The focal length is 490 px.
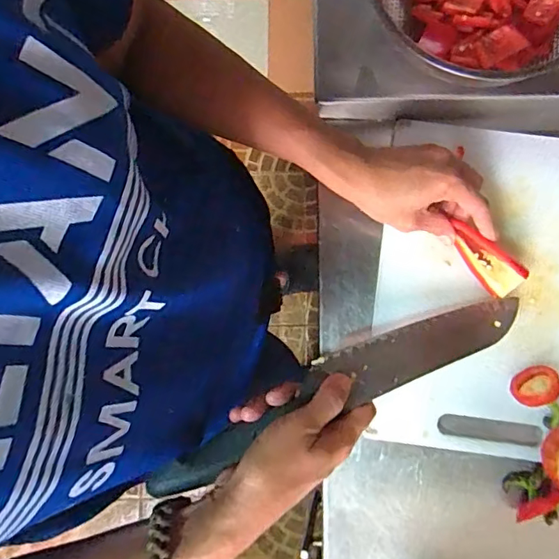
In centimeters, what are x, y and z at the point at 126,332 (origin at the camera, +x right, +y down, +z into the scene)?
(-7.3, 2.3, 26.2)

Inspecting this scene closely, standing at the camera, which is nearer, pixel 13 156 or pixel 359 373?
pixel 13 156

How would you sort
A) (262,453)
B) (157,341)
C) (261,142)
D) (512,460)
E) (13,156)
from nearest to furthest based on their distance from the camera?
(13,156), (157,341), (262,453), (261,142), (512,460)

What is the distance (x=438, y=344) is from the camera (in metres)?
0.38

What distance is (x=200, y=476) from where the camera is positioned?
0.36 meters

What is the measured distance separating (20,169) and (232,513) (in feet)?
0.75

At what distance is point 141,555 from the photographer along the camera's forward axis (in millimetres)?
320

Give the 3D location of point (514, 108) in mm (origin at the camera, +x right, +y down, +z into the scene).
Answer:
(212, -154, 394)

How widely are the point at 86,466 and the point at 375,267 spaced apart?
0.864 ft

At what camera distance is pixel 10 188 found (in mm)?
188

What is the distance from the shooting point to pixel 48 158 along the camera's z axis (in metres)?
0.20

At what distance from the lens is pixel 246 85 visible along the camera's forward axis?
0.36 metres

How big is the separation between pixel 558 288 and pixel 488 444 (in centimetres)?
14.2

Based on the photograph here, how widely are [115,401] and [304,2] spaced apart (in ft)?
4.21

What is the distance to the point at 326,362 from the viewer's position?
38.2cm

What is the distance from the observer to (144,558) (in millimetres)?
318

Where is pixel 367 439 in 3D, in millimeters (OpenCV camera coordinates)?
(77, 127, 421)

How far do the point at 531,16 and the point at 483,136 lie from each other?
0.349 feet

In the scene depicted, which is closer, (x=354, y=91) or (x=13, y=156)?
(x=13, y=156)

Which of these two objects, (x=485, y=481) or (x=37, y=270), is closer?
(x=37, y=270)

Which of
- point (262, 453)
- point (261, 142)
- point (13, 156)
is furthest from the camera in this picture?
point (261, 142)

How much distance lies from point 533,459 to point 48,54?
0.43 metres

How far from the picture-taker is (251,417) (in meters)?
0.36
